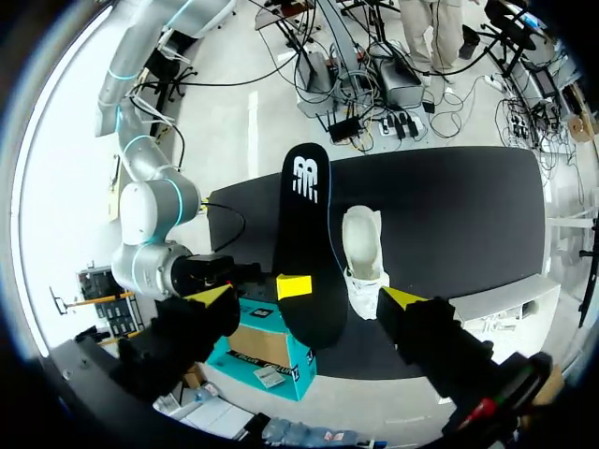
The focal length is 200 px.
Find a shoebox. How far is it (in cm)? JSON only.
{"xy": [260, 355], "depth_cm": 61.6}
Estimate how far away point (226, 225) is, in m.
0.67
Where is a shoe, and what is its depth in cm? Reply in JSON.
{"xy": [365, 275], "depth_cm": 37.4}
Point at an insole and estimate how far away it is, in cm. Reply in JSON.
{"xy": [314, 317], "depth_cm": 21.5}
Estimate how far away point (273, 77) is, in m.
1.49
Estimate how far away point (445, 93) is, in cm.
94.4
